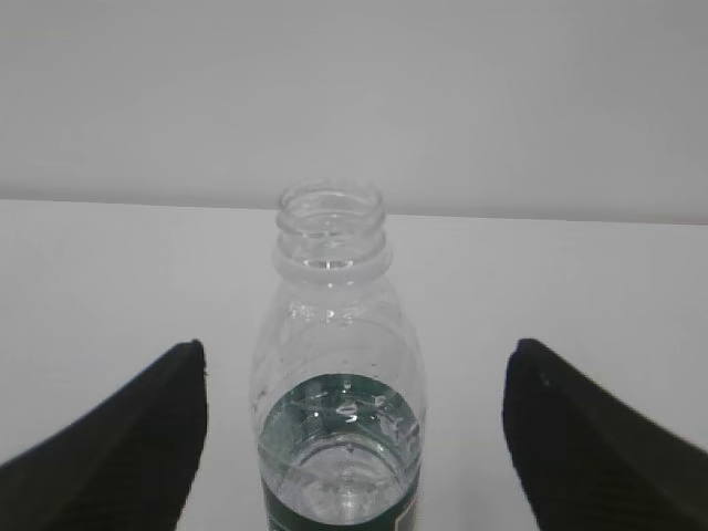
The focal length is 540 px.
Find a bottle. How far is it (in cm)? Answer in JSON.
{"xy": [362, 459], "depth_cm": 16.5}
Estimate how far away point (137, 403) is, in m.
0.087
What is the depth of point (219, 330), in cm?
36.7
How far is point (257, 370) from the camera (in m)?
0.335
